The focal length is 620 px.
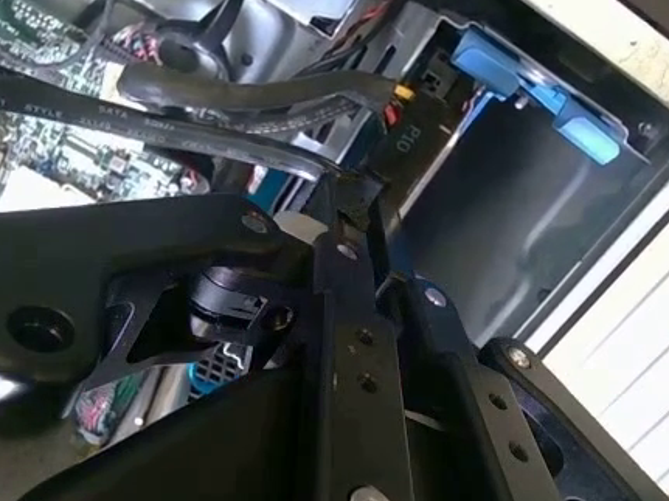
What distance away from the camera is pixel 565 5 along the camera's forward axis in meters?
0.13

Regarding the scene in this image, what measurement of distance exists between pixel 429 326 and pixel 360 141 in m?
0.07

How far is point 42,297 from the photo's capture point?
0.235ft

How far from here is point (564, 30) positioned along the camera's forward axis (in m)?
0.13

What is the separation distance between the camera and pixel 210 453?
0.07 meters

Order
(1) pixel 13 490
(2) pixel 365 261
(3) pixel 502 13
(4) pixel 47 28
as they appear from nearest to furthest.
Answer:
1. (1) pixel 13 490
2. (2) pixel 365 261
3. (3) pixel 502 13
4. (4) pixel 47 28

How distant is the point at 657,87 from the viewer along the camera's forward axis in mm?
136

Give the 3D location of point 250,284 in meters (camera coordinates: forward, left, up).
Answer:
(0.103, 0.014, -0.006)

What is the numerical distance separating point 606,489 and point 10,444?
0.268ft

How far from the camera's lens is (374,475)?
2.73 inches

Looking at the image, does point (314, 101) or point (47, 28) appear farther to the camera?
point (47, 28)

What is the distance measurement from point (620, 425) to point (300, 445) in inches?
15.49

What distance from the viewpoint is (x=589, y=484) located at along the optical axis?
95 millimetres

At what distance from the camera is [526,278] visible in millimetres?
190

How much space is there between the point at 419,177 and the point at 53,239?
9.9 cm

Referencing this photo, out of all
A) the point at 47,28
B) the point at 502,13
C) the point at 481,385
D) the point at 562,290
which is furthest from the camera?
the point at 47,28

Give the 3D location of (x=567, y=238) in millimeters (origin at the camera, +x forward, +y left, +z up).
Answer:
(182, -69, 4)

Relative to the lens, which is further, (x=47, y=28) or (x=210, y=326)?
(x=47, y=28)

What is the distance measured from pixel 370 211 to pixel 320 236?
0.02m

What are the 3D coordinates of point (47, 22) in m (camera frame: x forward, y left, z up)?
(0.264, 0.125, 0.099)

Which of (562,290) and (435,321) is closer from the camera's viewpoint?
(435,321)

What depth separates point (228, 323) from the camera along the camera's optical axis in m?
0.11

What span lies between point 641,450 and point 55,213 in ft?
1.44
